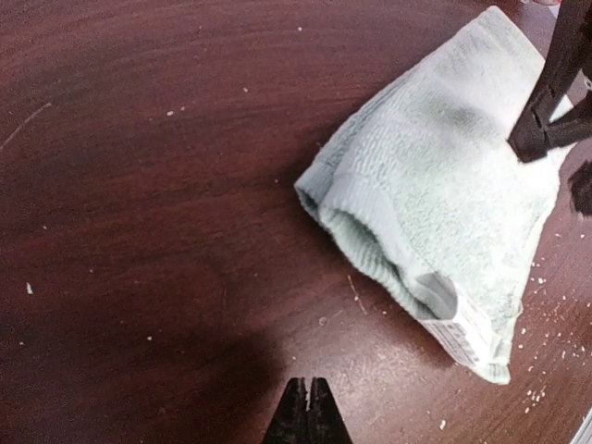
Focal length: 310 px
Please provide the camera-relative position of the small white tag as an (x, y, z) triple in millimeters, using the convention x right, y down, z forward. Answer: [58, 37, 97]
